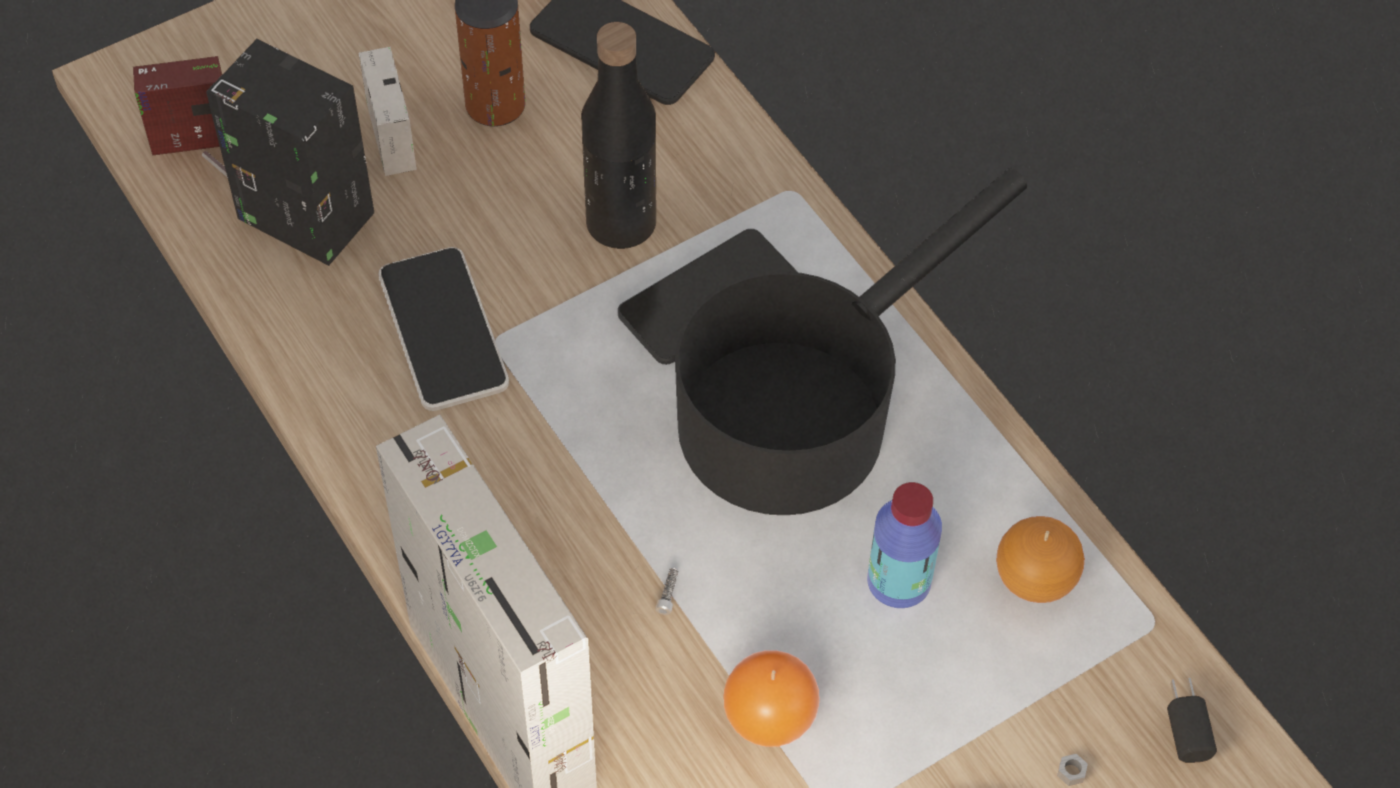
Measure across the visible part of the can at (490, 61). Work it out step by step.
True size ≈ 5.1 cm
Endpoints: (461, 64), (521, 59)
Size in the image = √((521 − 461)² + (64 − 59)²) = 60 px
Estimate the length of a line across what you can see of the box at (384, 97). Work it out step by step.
True size ≈ 10.6 cm
Endpoints: (372, 50), (403, 171)
Size in the image = √((403 − 372)² + (171 − 50)²) = 125 px
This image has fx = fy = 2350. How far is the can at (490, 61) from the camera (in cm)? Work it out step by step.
Depth = focal length × true size ÷ size in the image = 2350 × 5.1 ÷ 60 = 199.8 cm
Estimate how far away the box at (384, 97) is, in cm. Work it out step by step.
Depth = focal length × true size ÷ size in the image = 2350 × 10.6 ÷ 125 = 199.3 cm
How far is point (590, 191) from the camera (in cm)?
194.0
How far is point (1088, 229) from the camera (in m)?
3.160
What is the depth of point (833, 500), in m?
1.843
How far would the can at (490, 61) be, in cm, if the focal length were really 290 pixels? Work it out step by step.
Depth = focal length × true size ÷ size in the image = 290 × 5.1 ÷ 60 = 24.6 cm
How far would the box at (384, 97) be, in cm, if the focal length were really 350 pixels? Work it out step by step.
Depth = focal length × true size ÷ size in the image = 350 × 10.6 ÷ 125 = 29.7 cm
